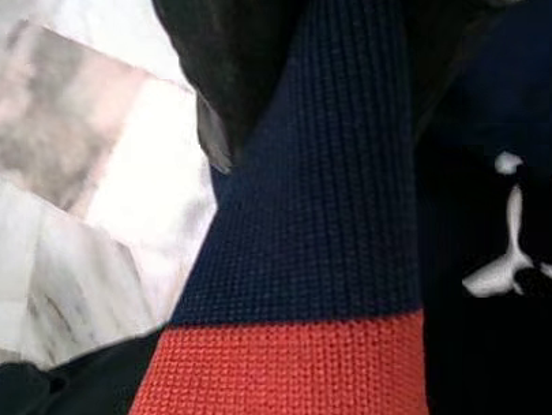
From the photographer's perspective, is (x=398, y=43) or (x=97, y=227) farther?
(x=97, y=227)

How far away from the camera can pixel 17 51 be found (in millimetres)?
999

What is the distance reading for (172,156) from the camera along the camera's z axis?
2.969ft

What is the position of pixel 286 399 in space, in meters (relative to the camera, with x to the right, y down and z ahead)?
(0.001, 0.020, 0.057)

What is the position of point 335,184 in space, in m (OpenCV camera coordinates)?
(0.006, -0.002, 0.057)

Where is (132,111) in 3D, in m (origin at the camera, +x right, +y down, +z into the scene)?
(-0.243, -0.163, 0.923)

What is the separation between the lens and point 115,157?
0.952 m

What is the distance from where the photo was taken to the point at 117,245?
979mm

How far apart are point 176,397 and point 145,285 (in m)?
0.943

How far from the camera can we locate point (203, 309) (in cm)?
6.3

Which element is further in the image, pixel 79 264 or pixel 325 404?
pixel 79 264

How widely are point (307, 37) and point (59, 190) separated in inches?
40.83

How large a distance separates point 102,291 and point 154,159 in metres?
0.278

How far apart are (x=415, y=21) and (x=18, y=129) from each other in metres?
1.098

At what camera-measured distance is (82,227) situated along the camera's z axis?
3.299 feet

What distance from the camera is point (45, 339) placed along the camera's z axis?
42.87 inches

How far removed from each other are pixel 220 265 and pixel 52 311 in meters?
1.112

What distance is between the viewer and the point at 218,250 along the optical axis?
65 millimetres

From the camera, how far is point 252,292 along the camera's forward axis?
0.198 feet

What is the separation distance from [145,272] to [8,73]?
0.456 metres

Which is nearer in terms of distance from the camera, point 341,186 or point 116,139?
point 341,186
